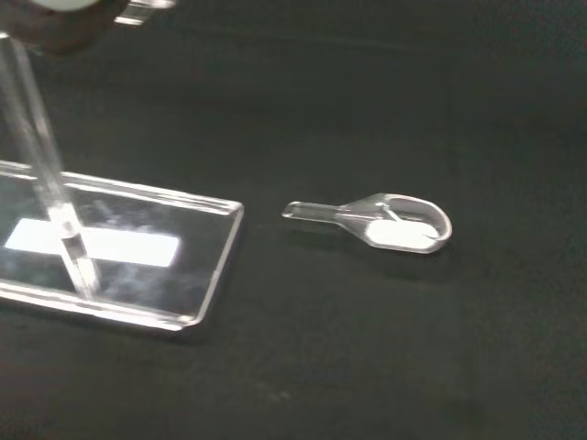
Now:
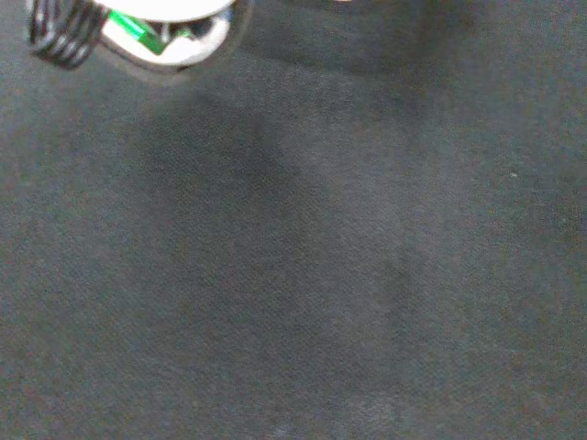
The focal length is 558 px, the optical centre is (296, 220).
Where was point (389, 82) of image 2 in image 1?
[451, 281]
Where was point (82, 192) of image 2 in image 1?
[340, 332]
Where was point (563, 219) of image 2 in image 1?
[534, 334]
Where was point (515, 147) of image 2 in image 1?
[509, 306]
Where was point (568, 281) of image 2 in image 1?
[540, 359]
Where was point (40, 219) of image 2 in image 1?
[328, 344]
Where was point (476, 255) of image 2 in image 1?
[500, 350]
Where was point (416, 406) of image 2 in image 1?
[486, 408]
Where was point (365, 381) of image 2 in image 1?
[464, 399]
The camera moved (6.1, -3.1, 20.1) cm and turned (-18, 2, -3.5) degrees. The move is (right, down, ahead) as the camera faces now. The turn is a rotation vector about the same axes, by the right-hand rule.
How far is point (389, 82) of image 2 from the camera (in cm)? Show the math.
In image 1: (451, 281)
Lens distortion: small
Without the rotation = (451, 281) rotated by (18, -2, 3.5) degrees = (433, 113)
Disparity in x = 433 - 389 = 44 px
Pixels from centre = 433 - 296 = 137 px
Depth = (focal length * move right - pixels from centre * move ahead) / disparity = (558 * 6.1 - 137 * 20.1) / 44 = (3403.8 - 2753.7) / 44 = 650.1 / 44 = 14.8 cm
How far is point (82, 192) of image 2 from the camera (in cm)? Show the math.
In image 1: (340, 332)
Lens distortion: small
Without the rotation = (340, 332) rotated by (18, -2, 3.5) degrees = (318, 157)
Disparity in x = 318 - 82 = 236 px
Pixels from centre = 318 - 296 = 22 px
Depth = (focal length * move right - pixels from centre * move ahead) / disparity = (558 * 6.1 - 22 * 20.1) / 236 = (3403.8 - 442.2) / 236 = 2961.6 / 236 = 12.5 cm
